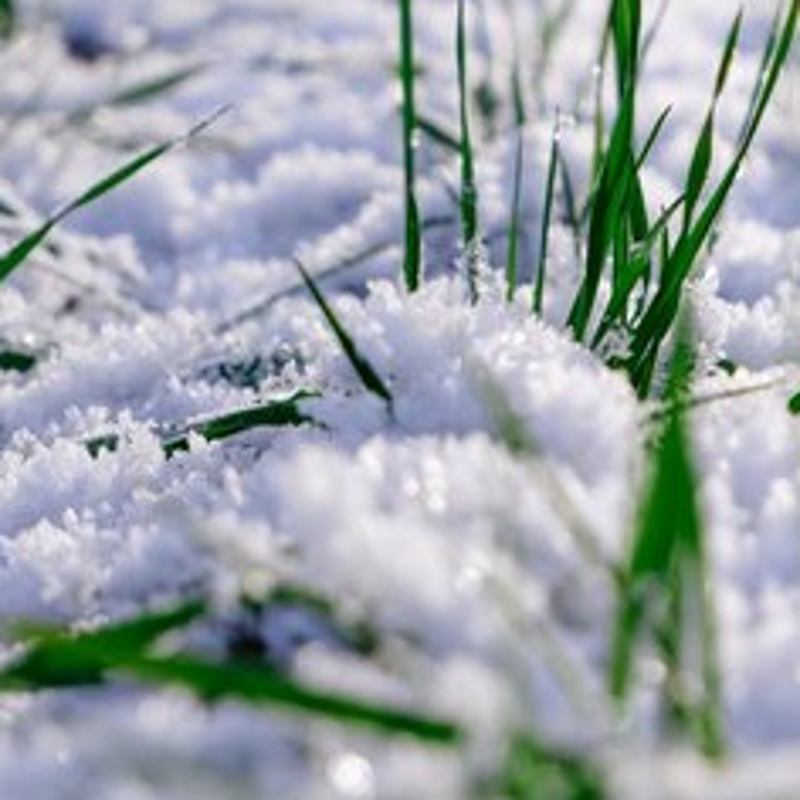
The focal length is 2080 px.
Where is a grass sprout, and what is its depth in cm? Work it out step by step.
Position in the image: (672, 577)
Edges: (679, 730), (683, 323)
Span in the image = √((683 - 679)² + (730 - 323)²) = 407 px
True span ≈ 4.8 cm
Distance = focal length × true span / span in the image = 2080 × 4.8 / 407 = 24.5 cm
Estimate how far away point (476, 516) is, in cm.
26.2
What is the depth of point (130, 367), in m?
0.351
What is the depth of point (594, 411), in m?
0.279
